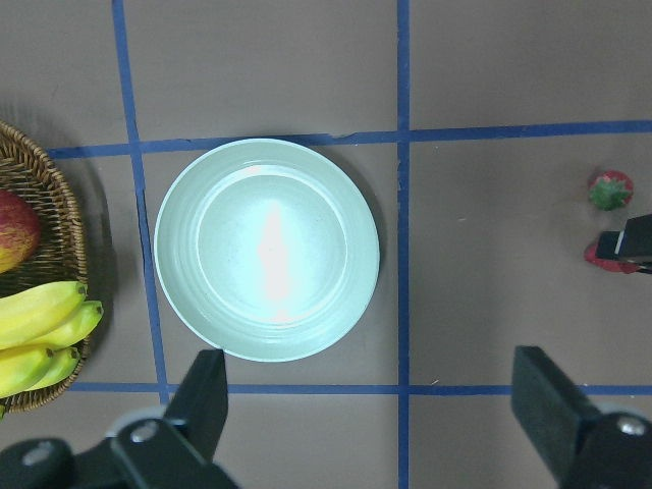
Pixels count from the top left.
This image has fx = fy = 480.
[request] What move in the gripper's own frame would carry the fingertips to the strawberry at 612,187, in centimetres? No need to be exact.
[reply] Right 20 centimetres / up 4 centimetres / forward 23 centimetres.
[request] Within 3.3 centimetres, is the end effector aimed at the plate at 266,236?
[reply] No.
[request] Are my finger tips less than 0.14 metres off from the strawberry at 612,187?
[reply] No.
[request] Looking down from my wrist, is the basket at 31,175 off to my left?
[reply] Yes.
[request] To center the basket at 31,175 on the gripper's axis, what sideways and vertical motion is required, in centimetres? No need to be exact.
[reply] Left 29 centimetres / up 4 centimetres.
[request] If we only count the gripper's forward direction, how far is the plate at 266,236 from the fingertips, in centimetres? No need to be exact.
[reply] 27 centimetres.
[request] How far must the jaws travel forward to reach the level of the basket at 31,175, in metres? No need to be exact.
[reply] 0.28 metres.
